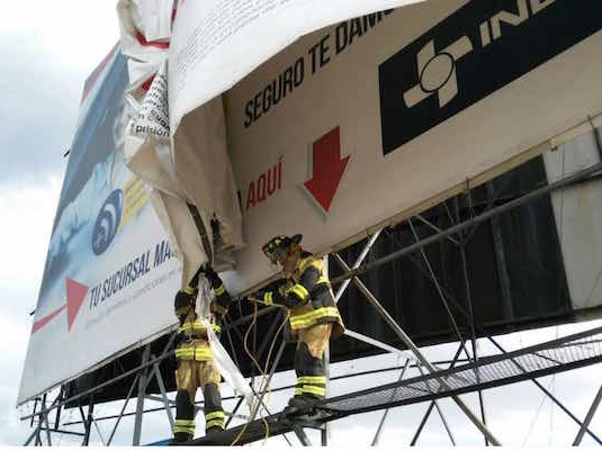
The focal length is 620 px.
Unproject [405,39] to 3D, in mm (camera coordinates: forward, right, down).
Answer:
(4844, 826, -1465)

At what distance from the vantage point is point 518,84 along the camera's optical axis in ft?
12.9

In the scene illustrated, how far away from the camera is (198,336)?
5.54 metres

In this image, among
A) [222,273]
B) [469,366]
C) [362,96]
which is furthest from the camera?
[222,273]

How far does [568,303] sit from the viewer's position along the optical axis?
7907 millimetres

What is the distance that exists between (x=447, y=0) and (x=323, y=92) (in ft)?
4.38

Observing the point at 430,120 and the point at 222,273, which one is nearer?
the point at 430,120

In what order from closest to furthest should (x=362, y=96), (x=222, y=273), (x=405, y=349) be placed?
(x=362, y=96) → (x=222, y=273) → (x=405, y=349)

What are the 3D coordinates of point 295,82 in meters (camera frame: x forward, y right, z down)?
(5.84, -0.05, -1.35)

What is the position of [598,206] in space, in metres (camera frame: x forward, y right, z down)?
(8.10, 3.96, -0.26)

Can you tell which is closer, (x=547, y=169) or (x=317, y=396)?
(x=317, y=396)

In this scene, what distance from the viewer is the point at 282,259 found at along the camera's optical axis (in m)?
5.04

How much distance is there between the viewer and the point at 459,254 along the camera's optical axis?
9.10 meters

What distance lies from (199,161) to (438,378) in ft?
9.11

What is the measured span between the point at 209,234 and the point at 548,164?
17.4 ft

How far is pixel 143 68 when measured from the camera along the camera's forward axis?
16.4 feet

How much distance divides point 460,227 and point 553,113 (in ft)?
3.76

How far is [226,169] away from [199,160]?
44 centimetres

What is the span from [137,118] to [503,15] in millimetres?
2666

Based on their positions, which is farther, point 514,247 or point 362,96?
point 514,247

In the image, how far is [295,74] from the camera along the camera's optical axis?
588cm

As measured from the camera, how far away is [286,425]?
4.68 meters

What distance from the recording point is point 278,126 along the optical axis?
5837 mm
